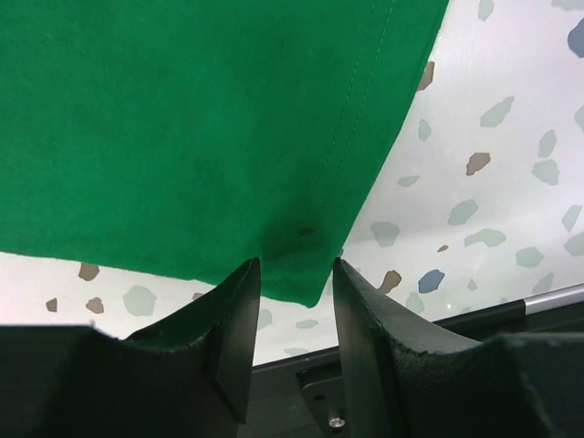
required lateral move for the green cloth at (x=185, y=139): left
forward gap from the fingertips along the approach axis to the green cloth (millimetres): 27
